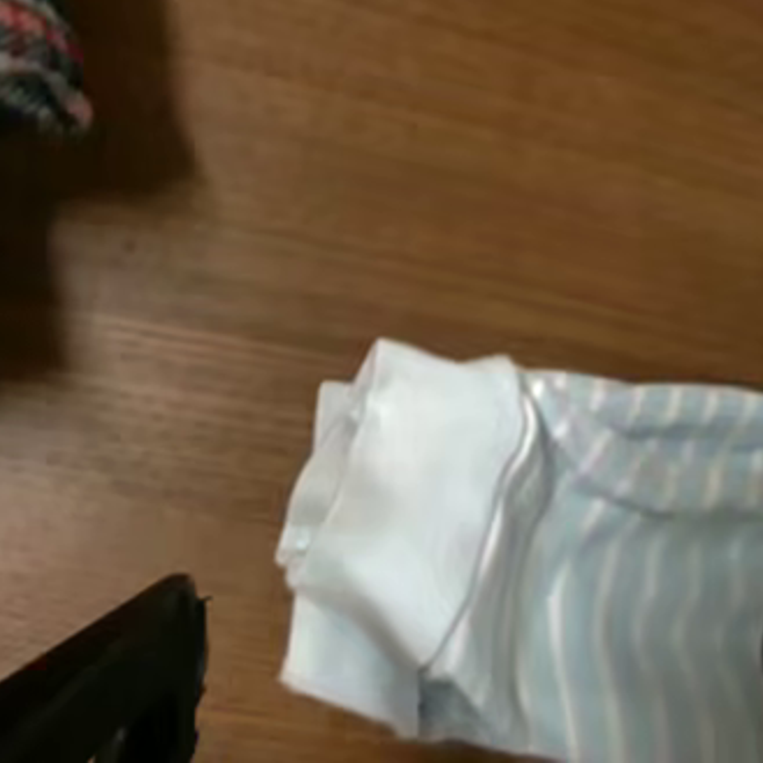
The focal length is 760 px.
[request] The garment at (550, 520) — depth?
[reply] 18cm
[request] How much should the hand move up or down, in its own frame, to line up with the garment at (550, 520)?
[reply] 4cm down
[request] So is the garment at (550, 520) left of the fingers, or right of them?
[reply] right
